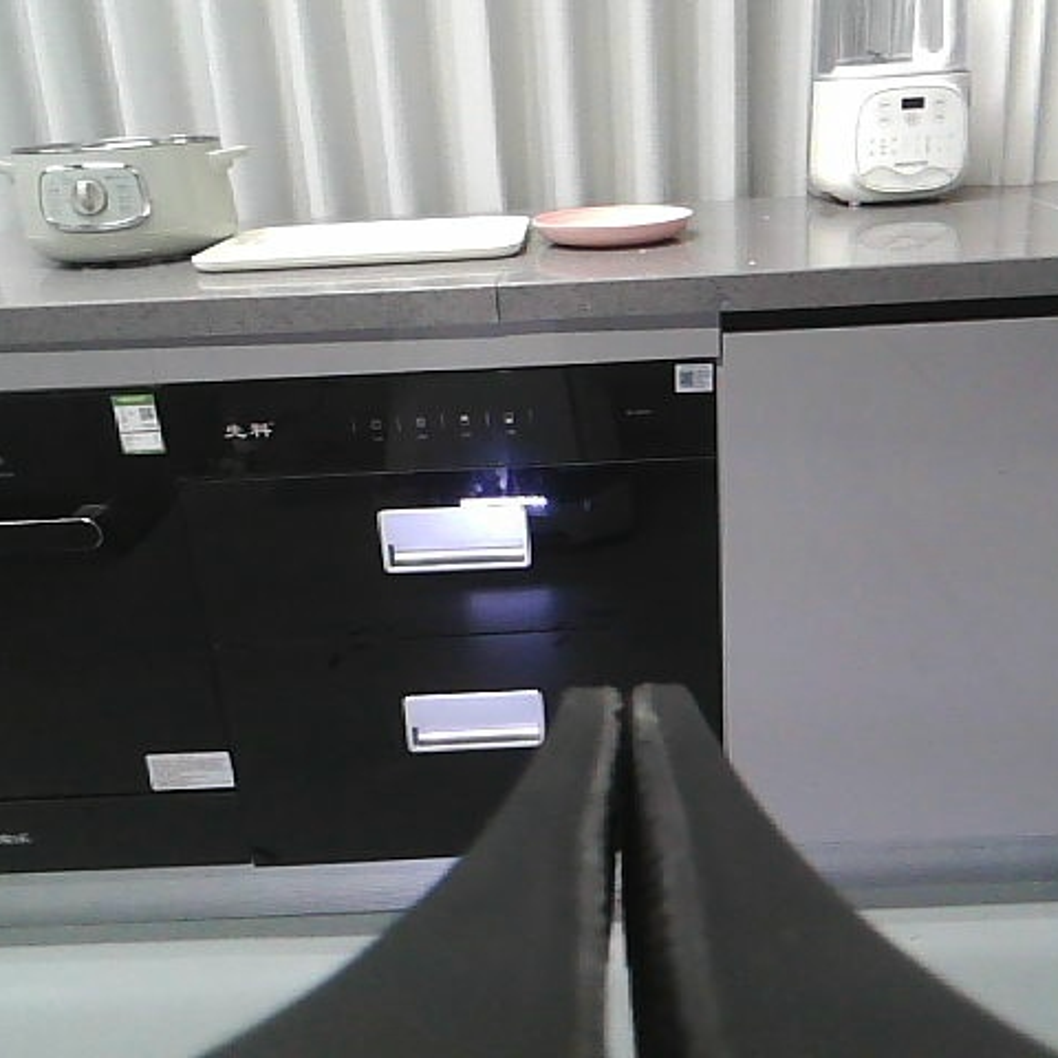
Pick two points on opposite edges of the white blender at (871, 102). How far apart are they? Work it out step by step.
Actual span ≈ 20.5 cm
Opposite edges: (812, 102), (966, 102)
Span in the image = 966 - 812 = 154 px
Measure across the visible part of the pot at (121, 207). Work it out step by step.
Actual span ≈ 13.1 cm
Opposite edges: (116, 140), (125, 258)
Span in the image = √((125 - 116)² + (258 - 140)²) = 118 px
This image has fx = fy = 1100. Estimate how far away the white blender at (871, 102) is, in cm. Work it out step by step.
Distance from the camera = focal length × actual span / span in the image = 1100 × 20.5 / 154 = 146.4 cm
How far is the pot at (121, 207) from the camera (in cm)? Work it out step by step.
Distance from the camera = focal length × actual span / span in the image = 1100 × 13.1 / 118 = 122.1 cm
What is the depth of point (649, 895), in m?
0.090
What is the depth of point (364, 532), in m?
1.206
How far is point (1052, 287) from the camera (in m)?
1.092
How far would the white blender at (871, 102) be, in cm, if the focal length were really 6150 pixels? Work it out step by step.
Distance from the camera = focal length × actual span / span in the image = 6150 × 20.5 / 154 = 818.7 cm
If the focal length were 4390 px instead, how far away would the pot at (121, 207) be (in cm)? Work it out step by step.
Distance from the camera = focal length × actual span / span in the image = 4390 × 13.1 / 118 = 487.4 cm
